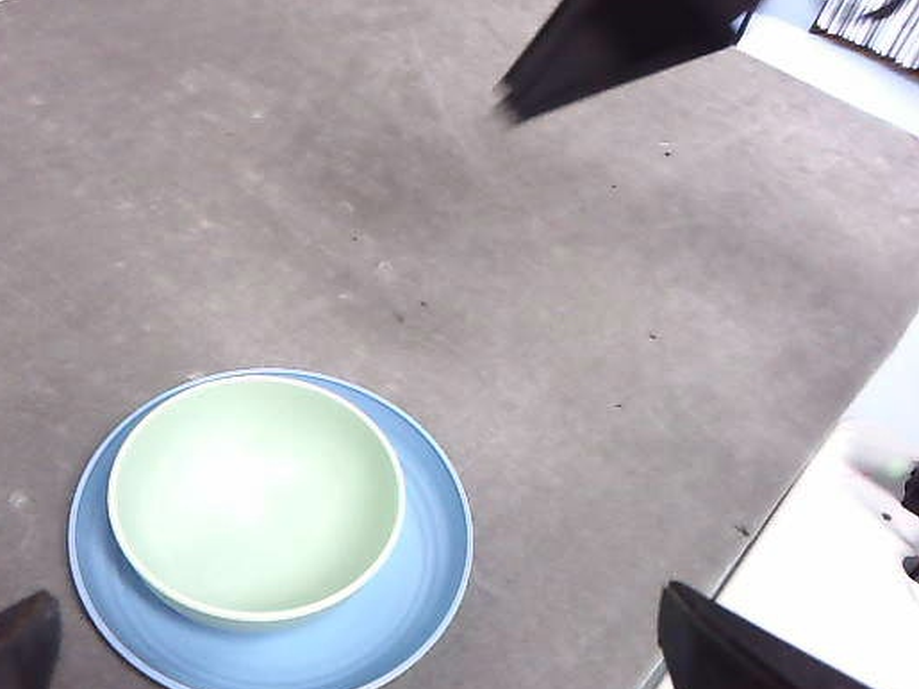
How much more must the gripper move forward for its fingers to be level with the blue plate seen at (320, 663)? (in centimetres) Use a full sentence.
Along the gripper's pointing direction, the blue plate seen at (320, 663) lies ahead of the fingertips by 21.3 cm.
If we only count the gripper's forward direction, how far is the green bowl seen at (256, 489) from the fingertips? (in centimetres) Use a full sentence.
The gripper's remaining advance to be level with the green bowl seen at (256, 489) is 29.2 cm.
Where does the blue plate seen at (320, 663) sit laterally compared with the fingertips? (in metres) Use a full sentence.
Measured left/right from the fingertips, the blue plate seen at (320, 663) sits 0.021 m left.
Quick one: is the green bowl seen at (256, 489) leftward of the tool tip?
Yes.
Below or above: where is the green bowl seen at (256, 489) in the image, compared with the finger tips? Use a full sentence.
The green bowl seen at (256, 489) appears above the finger tips in the image.
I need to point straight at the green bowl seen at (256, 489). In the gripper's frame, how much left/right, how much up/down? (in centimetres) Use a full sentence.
To center the green bowl seen at (256, 489) on the tool axis, the gripper moves 5.9 cm left and 12.1 cm down.
